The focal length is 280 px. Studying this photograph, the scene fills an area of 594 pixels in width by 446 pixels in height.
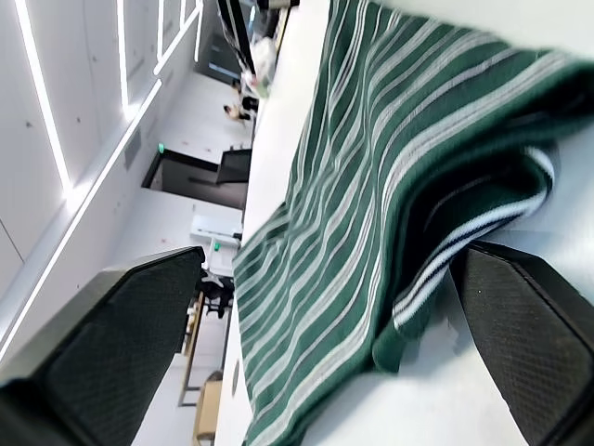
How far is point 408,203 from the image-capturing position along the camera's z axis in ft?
0.294

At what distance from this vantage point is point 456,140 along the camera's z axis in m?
0.083

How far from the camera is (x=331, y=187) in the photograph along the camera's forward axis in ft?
0.680

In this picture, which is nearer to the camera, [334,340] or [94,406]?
[94,406]

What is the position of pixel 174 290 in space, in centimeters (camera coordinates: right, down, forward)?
(-3.8, 1.5, 8.1)

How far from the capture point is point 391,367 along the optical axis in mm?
114

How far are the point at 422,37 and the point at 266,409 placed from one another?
24.0cm

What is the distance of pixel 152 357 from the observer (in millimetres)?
69

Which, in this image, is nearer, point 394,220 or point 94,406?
point 94,406

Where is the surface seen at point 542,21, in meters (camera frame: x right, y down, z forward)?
(0.084, -0.078, 0.098)

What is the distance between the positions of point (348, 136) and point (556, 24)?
129mm

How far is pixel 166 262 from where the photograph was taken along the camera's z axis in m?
0.079

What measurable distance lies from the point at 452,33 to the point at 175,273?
0.456 ft

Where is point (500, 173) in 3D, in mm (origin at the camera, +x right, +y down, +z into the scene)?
(58, -20, 84)

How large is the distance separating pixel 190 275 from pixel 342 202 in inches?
4.69

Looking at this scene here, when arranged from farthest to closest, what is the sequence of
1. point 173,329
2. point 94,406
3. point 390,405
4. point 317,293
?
1. point 317,293
2. point 390,405
3. point 173,329
4. point 94,406

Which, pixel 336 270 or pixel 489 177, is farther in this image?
pixel 336 270

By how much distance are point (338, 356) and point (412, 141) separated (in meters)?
0.107

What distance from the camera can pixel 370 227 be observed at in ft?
0.446

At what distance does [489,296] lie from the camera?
0.075m

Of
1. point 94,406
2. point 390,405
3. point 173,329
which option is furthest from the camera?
point 390,405

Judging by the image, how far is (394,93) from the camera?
0.129 m

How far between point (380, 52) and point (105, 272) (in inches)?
6.73
